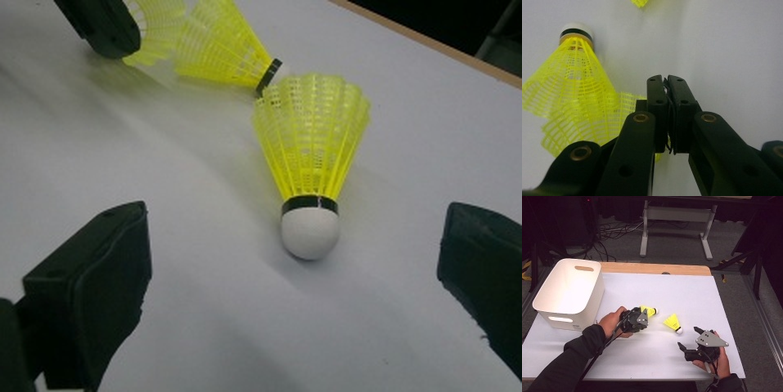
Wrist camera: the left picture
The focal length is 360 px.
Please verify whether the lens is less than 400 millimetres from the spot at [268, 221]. yes
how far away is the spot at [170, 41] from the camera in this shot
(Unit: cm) 23 centimetres
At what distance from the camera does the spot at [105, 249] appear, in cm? 7 centimetres
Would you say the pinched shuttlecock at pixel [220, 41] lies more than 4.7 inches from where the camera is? yes
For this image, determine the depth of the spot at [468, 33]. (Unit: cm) 142 centimetres
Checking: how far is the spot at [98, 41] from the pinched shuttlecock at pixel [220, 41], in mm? 78 millimetres
